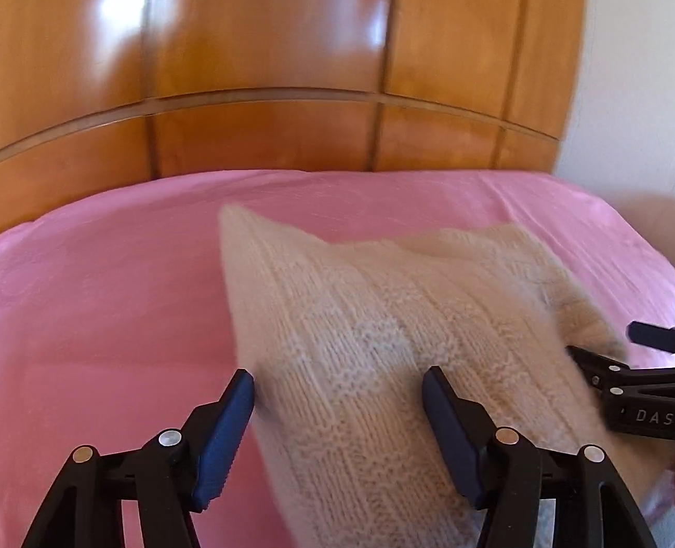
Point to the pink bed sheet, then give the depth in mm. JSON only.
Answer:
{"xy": [80, 313], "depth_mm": 196}

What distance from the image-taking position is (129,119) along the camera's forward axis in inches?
14.05

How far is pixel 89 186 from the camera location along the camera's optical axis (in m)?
0.37

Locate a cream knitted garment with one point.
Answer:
(392, 344)

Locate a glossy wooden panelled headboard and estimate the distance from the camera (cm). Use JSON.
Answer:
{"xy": [262, 121], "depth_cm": 46.3}

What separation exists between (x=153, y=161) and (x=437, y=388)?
1.595ft

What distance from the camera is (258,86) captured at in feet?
1.40

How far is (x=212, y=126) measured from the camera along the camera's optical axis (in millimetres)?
428

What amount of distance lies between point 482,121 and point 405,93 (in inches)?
9.83

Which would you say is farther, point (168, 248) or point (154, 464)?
point (168, 248)

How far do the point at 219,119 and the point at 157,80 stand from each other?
0.12m

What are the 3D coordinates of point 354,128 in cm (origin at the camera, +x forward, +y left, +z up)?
(54.4, -3.0, 26.4)

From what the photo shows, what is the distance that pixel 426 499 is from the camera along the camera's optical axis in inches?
3.16

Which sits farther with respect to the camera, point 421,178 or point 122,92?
point 421,178

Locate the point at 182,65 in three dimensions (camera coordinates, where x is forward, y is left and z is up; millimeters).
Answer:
(353, 222, 304)

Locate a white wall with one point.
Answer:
[652,105]

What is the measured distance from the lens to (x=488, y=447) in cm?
6.8

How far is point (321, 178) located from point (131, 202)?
10.76 inches

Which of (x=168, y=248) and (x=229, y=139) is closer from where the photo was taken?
(x=168, y=248)

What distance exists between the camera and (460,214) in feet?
1.37

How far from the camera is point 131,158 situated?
38.9 cm
